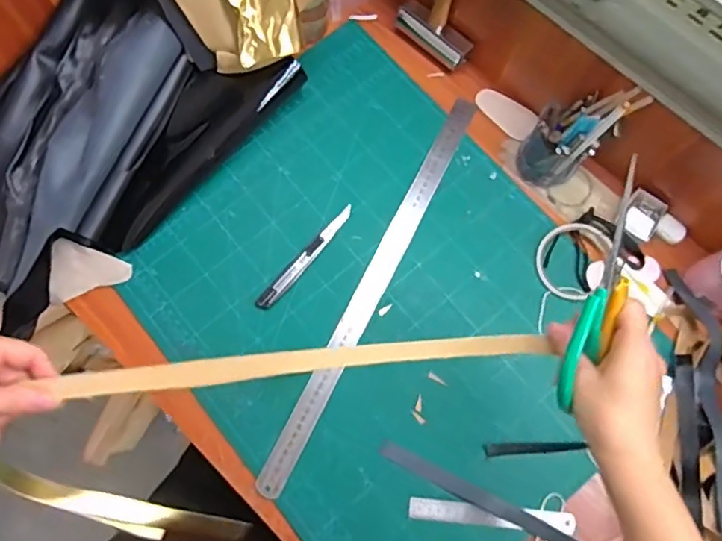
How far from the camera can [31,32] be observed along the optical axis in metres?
0.66

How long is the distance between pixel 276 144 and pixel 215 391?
0.995 ft

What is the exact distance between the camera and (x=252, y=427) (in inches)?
24.61

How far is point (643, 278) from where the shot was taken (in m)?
0.69

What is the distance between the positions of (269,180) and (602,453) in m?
0.46

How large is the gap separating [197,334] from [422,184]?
31.8 centimetres

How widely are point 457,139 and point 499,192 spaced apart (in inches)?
3.33

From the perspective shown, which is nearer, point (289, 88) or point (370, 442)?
point (370, 442)

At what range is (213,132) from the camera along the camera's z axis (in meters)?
0.69

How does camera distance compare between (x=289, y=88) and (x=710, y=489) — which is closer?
(x=710, y=489)

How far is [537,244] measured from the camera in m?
0.69

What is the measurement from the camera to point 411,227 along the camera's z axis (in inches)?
27.15

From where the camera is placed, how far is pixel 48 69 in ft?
2.15

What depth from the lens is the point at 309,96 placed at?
727mm

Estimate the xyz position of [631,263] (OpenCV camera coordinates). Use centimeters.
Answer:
(30.9, -0.9, 69.0)

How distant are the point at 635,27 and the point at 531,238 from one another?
24.1 centimetres

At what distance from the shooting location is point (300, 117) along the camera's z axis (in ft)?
2.36

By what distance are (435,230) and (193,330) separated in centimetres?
30.4

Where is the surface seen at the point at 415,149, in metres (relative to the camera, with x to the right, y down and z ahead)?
(0.065, -0.149, 0.719)

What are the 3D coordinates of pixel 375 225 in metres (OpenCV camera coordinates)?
(0.016, -0.053, 0.688)

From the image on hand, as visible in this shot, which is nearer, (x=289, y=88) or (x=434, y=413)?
(x=434, y=413)
